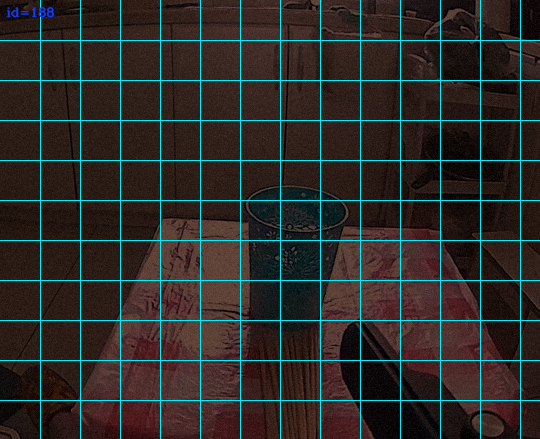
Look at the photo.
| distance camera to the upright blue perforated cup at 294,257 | 0.57 metres. |
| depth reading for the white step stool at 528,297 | 1.01 metres. |
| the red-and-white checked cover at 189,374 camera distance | 0.53 metres. |
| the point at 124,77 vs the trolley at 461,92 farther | The point at 124,77. |
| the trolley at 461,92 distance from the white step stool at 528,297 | 0.59 metres. |
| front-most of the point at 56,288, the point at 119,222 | The point at 56,288. |
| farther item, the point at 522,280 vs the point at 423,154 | The point at 423,154. |
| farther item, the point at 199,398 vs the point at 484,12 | The point at 484,12. |
